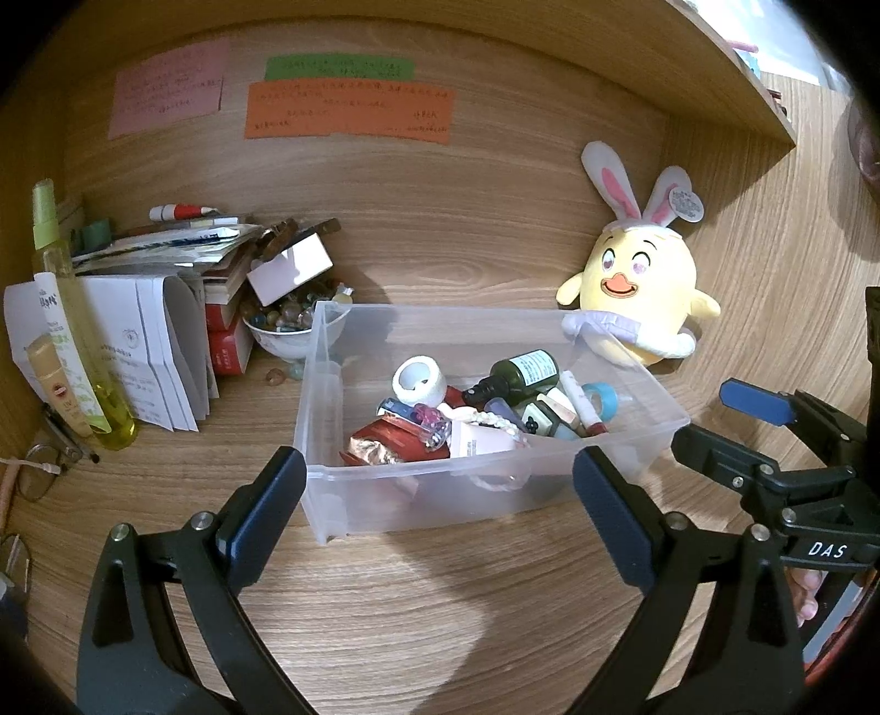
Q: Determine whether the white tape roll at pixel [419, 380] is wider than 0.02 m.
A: Yes
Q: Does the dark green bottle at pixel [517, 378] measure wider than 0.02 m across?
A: Yes
